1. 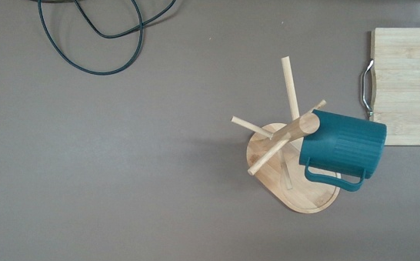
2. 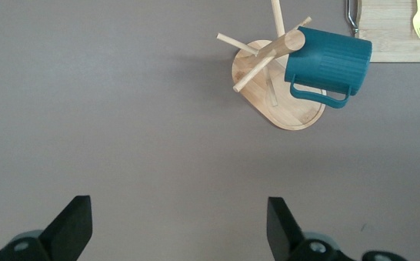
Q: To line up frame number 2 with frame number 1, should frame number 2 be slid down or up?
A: down
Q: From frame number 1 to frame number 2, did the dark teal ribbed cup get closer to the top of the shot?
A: yes
